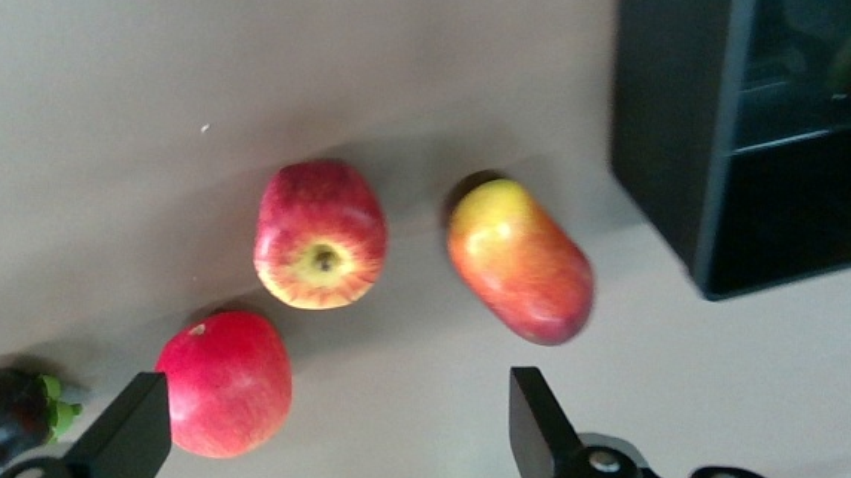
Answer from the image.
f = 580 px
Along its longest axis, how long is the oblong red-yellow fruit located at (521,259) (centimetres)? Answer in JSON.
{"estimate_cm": 10.0}

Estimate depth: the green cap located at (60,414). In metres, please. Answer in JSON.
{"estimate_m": 0.339}

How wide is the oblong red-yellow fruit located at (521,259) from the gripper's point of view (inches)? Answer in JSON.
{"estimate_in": 2.3}

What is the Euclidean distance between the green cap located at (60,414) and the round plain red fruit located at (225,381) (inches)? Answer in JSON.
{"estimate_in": 4.8}

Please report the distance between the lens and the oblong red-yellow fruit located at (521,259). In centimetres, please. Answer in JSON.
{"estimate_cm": 30.1}

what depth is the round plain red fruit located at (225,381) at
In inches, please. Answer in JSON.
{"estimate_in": 11.8}

